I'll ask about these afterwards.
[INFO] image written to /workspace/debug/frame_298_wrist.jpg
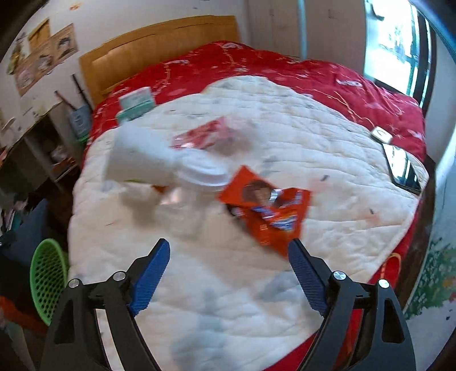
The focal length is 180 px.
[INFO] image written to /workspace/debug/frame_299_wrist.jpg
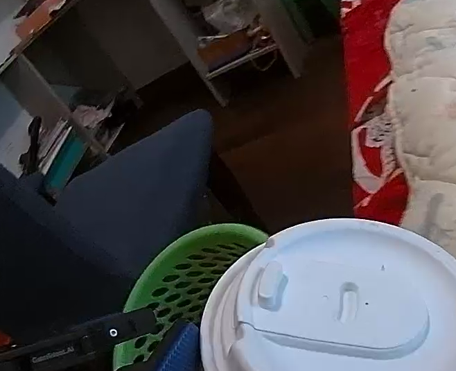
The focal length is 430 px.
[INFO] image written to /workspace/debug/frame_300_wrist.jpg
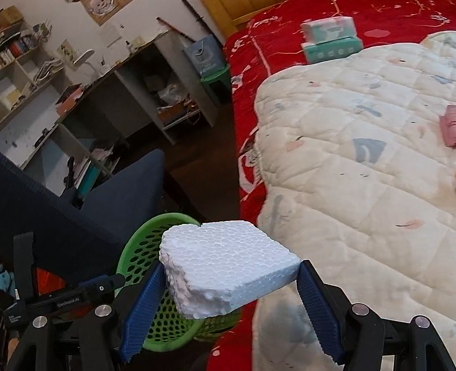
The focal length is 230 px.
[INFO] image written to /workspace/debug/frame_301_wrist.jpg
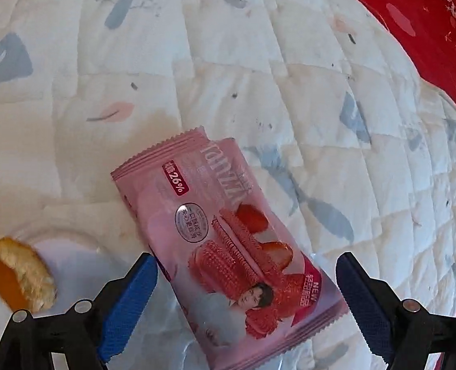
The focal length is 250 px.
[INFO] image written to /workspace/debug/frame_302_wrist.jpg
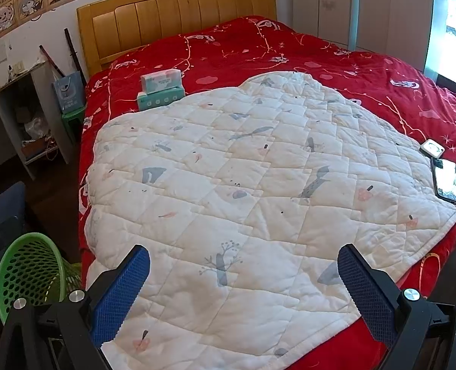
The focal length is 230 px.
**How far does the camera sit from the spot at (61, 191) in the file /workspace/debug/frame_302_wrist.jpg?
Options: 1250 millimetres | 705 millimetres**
1250 millimetres

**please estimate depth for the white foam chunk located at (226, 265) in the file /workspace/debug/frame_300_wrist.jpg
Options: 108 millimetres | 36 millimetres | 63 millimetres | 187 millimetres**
108 millimetres

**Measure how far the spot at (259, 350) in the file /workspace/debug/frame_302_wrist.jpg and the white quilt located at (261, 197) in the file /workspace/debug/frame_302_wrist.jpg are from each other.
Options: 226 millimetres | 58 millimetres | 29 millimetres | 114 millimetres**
226 millimetres

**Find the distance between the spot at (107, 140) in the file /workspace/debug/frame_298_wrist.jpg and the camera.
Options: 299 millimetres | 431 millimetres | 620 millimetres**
431 millimetres

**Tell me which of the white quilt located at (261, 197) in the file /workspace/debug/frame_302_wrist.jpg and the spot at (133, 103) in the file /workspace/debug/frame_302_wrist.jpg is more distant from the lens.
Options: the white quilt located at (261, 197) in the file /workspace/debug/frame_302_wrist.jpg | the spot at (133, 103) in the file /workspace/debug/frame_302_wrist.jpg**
the spot at (133, 103) in the file /workspace/debug/frame_302_wrist.jpg

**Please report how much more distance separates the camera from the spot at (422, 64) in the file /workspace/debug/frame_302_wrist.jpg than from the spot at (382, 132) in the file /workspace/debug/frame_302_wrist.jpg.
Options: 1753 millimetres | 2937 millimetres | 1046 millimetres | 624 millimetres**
624 millimetres

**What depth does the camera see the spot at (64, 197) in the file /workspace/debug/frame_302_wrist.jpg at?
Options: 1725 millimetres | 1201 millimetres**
1201 millimetres

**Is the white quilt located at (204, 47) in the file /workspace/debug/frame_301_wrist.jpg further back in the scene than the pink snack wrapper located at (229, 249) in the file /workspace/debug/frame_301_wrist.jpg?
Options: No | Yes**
Yes

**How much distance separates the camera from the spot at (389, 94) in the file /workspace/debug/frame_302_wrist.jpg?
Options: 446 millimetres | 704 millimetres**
704 millimetres

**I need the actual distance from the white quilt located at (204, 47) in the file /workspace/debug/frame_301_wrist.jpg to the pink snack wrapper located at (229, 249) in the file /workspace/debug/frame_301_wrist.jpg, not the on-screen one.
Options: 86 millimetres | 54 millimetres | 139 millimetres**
139 millimetres

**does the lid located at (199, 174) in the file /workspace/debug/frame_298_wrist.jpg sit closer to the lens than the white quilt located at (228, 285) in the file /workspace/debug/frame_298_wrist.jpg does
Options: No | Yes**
No

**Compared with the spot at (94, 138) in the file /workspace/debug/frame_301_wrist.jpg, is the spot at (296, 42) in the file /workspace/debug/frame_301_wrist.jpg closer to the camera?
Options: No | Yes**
No

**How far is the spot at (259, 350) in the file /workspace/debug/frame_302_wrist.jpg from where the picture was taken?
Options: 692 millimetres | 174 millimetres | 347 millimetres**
174 millimetres

